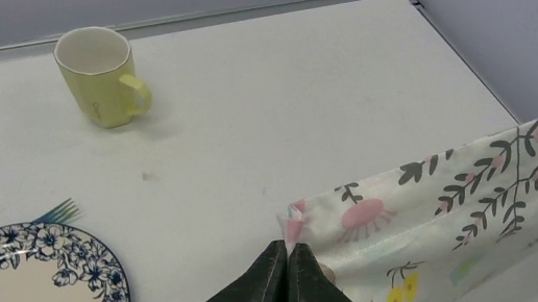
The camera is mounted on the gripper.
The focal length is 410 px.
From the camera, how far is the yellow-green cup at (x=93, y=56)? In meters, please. 0.498m
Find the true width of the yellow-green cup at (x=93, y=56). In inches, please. 3.3in
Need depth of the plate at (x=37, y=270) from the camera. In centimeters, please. 44.7cm
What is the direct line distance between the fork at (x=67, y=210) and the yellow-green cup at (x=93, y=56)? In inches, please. 7.6in
